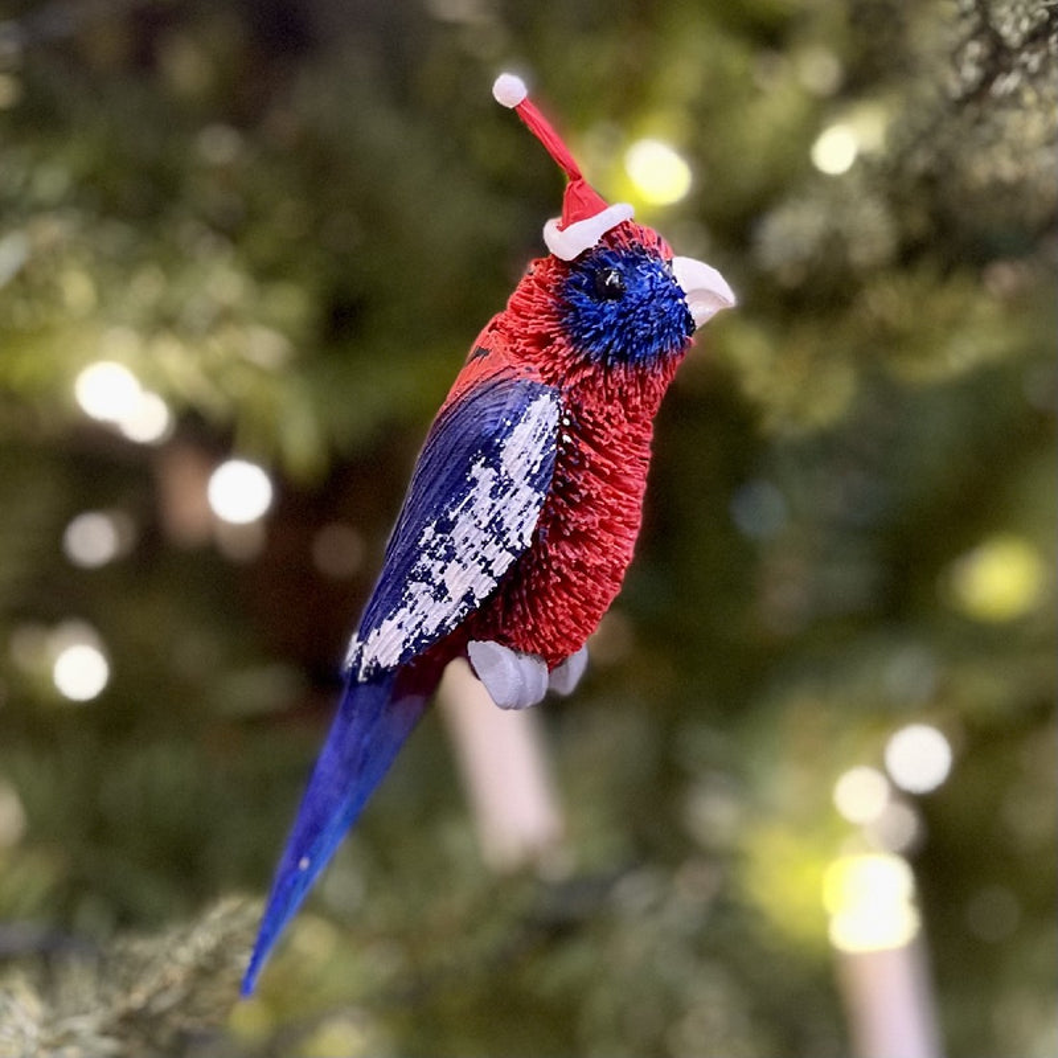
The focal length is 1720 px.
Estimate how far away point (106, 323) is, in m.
0.41
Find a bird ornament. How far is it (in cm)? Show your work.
Position in the image: (513, 497)
Endpoints: (249, 993), (646, 226)
Size in pixels = sqrt((646 - 249)**2 + (993 - 226)**2) = 864 px
Actual size ~ 15.3 cm
Depth = focal length * actual size / size in pixels = 1720 * 15.3 / 864 = 30.5 cm
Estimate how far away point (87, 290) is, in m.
0.41
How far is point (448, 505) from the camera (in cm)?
29.5
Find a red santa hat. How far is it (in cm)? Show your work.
Position in the image: (578, 191)
Endpoints: (508, 74), (594, 245)
Size in pixels = sqrt((594 - 508)**2 + (245 - 74)**2) = 191 px
Actual size ~ 3.3 cm
Depth = focal length * actual size / size in pixels = 1720 * 3.3 / 191 = 29.7 cm
